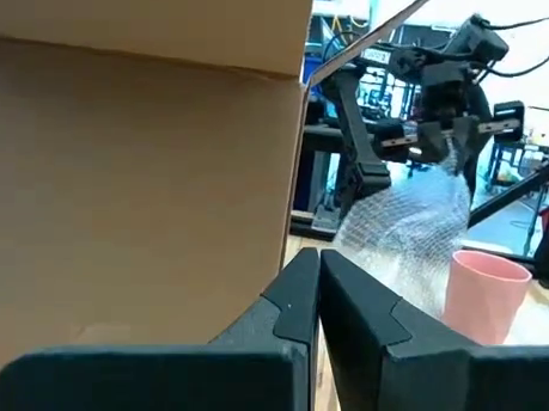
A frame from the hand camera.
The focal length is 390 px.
Lateral offset direction of the pink mug relative to the TCP: left or right? Tell me briefly.

Going by the photo, right.

Report the distance the pink mug lies ahead of the fingertips along the gripper's heading. Report lengths in millimeters. Tell me briefly.

The pink mug: 291 mm.

I'm the arm. In my wrist camera, how far is the pink mug above or below where I'm pointing? Report lengths in millimeters. Tell me briefly.

Estimate: 204 mm down.

